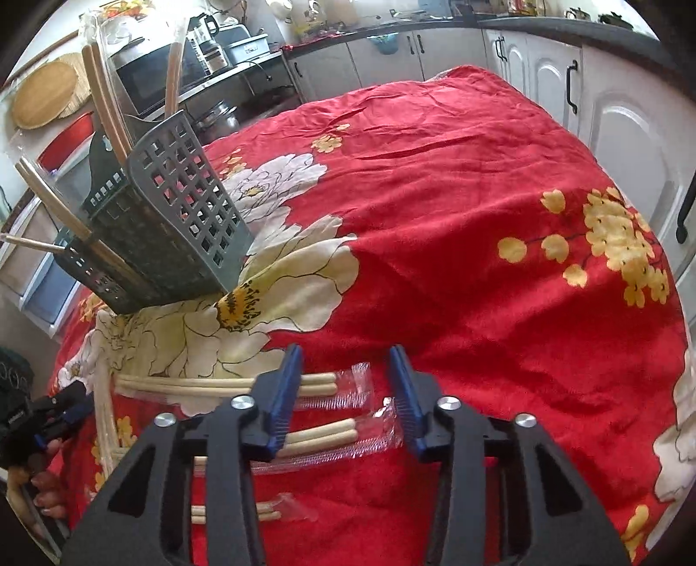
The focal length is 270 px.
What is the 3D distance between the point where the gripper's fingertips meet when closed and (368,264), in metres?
0.051

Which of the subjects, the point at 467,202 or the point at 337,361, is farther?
the point at 467,202

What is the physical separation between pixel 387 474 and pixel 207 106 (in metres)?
1.889

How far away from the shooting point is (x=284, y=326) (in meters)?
0.141

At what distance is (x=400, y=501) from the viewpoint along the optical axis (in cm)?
7.8

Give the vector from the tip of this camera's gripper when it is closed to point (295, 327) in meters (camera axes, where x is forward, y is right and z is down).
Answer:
(0.009, -0.027, -0.015)

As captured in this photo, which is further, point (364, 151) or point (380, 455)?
point (364, 151)

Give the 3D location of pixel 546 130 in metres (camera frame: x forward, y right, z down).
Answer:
(0.173, 0.199, -0.154)

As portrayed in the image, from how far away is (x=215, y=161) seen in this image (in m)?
0.383

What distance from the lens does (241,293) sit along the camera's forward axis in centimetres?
15.8

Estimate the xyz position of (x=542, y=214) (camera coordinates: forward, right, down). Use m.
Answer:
(0.120, 0.114, -0.042)

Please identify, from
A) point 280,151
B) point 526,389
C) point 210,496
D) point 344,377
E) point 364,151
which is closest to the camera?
point 210,496

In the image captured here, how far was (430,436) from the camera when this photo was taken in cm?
6.7

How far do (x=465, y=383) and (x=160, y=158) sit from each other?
198 mm

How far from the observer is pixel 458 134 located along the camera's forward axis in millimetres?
200

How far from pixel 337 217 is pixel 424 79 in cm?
168.2

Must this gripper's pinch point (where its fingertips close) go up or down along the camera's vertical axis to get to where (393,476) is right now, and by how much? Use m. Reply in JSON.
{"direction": "down", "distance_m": 0.039}

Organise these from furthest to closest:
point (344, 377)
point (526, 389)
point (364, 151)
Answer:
point (364, 151), point (344, 377), point (526, 389)

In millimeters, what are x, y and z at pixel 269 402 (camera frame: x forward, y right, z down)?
(80, -25, 38)

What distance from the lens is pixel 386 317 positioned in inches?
4.97

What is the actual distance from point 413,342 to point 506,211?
92mm

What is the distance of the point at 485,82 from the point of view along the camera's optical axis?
0.273 metres

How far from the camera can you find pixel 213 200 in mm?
169

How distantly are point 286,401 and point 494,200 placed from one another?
0.157 meters

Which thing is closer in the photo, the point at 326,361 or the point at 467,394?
the point at 467,394

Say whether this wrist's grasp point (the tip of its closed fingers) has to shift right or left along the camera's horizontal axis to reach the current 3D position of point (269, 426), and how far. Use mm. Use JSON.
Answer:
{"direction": "left", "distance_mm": 24}

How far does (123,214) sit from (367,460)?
18.4 centimetres
